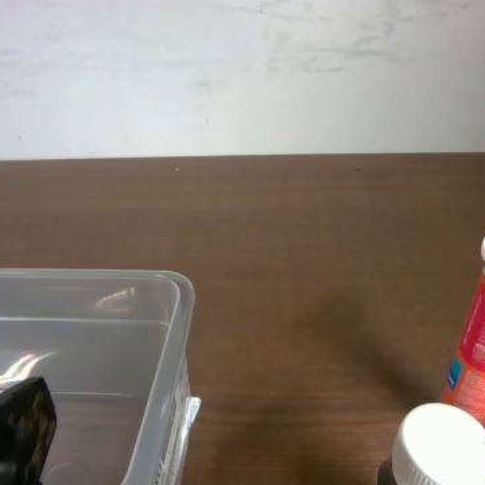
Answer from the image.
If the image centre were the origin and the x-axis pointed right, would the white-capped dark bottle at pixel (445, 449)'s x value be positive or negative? Positive.
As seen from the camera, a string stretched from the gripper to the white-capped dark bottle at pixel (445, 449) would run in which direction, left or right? Right.
